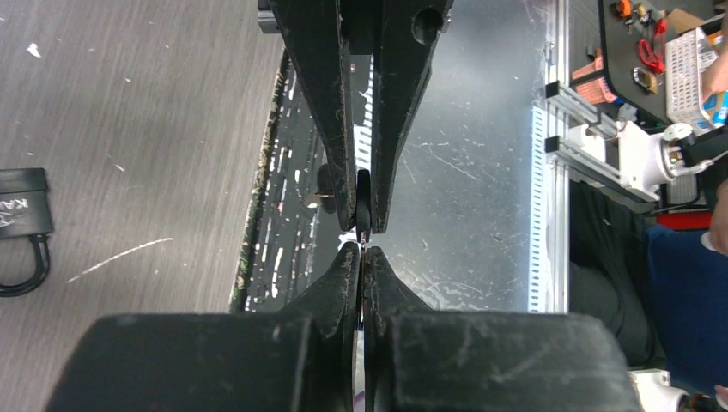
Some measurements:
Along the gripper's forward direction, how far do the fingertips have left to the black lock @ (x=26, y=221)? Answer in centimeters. Estimated 7.5 centimeters.
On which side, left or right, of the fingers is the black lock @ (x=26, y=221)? That's left.
